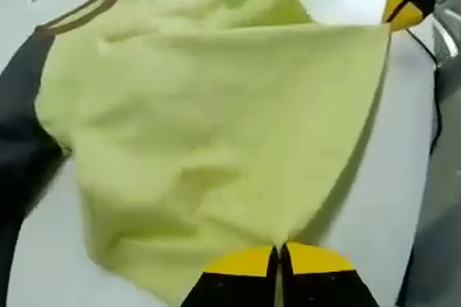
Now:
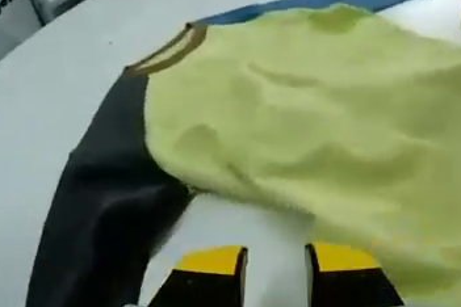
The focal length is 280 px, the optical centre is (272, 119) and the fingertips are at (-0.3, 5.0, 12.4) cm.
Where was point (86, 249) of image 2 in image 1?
out of view
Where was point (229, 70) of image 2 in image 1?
[129, 37]
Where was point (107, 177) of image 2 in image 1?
[0, 137]
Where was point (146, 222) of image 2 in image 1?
[26, 182]
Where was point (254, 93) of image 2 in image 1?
[146, 62]
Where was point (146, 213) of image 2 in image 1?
[26, 173]
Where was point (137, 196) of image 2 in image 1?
[21, 156]
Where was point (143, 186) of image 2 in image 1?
[28, 147]
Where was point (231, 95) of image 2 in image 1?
[125, 62]
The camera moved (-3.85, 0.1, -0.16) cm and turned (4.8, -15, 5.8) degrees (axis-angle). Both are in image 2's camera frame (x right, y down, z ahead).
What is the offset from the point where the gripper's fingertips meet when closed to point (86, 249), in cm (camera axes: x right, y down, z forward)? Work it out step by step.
In image 1: out of view, so can't triangulate
Depth ≈ 14.9 cm
Right of the camera ≈ -13.1 cm
Down from the camera ≈ 9.2 cm
Offset = (right, down, depth) - fingertips = (-13.1, 9.2, 14.9) - (-0.3, 5.0, 12.4) = (-12.8, 4.2, 2.5) cm
Between the fingers? no
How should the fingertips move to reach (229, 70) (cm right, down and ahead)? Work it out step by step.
In image 1: (129, 37)
Lens distortion: too large to triangulate
Depth ≈ 29.4 cm
Right of the camera = (x - centre x) * depth / focal length = (229 - 272) * 29.4 / 280 = -4.5 cm
Down from the camera = (y - centre y) * depth / focal length = (70 - 119) * 29.4 / 280 = -5.1 cm
Offset = (right, down, depth) - fingertips = (-4.5, -5.1, 29.4) - (-0.3, 5.0, 12.4) = (-4.2, -10.1, 17.0) cm
Between the fingers? no
